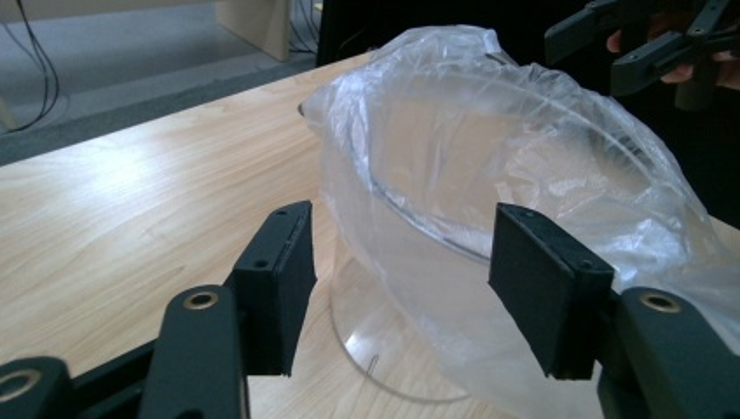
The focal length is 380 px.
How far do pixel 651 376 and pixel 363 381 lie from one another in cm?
22.5

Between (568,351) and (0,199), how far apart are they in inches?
15.92

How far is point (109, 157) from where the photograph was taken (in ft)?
1.164

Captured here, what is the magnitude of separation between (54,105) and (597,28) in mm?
1759

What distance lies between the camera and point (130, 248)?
0.954 ft

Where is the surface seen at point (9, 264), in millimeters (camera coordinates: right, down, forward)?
(-253, 38, 264)

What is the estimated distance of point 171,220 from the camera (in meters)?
0.317

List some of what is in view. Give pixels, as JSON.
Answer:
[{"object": "bag", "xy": [487, 149]}]

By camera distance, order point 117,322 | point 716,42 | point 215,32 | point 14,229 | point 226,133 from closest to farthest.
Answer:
point 716,42 < point 117,322 < point 14,229 < point 226,133 < point 215,32

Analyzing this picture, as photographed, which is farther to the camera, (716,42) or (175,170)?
(175,170)

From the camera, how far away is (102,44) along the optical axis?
5.752 feet

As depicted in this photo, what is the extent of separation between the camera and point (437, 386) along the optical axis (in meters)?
0.260

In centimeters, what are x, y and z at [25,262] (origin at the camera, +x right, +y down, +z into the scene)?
(-24.5, 3.8, 26.7)

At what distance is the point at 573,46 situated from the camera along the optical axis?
28.5 cm

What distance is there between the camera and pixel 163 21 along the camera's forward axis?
2040 mm

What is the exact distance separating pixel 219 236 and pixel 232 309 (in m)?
0.270

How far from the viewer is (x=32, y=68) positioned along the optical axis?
1513 millimetres

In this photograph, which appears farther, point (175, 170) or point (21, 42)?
point (21, 42)
